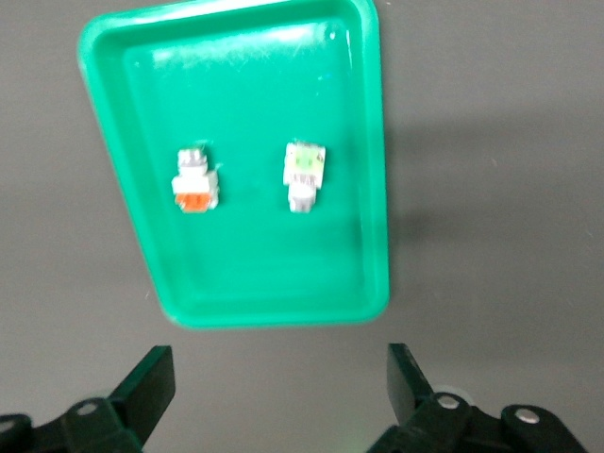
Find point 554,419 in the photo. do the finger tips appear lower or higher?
higher

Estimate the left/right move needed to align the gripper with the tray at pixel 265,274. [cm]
3.7 centimetres left

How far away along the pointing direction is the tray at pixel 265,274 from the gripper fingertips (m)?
approx. 0.269 metres

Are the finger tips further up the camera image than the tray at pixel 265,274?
no

